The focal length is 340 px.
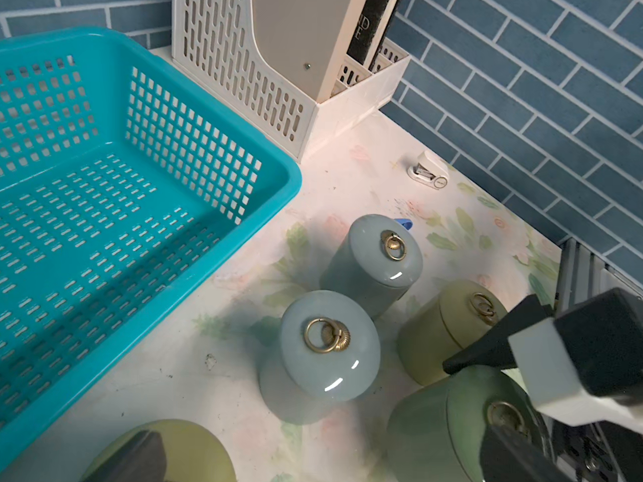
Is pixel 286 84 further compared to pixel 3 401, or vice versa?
pixel 286 84

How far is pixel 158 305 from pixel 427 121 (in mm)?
625

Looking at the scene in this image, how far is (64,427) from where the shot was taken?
0.241m

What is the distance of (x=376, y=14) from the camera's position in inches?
20.26

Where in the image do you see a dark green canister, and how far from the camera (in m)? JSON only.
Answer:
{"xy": [439, 435], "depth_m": 0.220}

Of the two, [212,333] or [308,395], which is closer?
[308,395]

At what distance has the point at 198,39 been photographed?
47.5cm

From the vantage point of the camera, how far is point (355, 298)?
1.096ft

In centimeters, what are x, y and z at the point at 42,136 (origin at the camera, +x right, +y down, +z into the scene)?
(-27.5, -9.7, 33.0)

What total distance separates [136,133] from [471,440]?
1.367 ft

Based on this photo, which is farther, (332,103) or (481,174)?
(481,174)

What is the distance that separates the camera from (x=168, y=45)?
572 mm

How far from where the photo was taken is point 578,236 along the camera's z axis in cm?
62.9

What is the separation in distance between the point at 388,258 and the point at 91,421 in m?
0.263

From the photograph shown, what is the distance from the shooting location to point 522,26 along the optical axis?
1.724 feet

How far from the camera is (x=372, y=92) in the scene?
0.563 meters

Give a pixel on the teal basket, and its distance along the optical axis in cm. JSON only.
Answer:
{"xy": [269, 170], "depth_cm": 32.7}

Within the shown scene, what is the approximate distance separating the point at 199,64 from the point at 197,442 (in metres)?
0.481

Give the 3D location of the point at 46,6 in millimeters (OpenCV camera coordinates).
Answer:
(-335, -268, 409)

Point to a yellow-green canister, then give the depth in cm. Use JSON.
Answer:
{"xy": [206, 467], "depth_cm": 18.1}
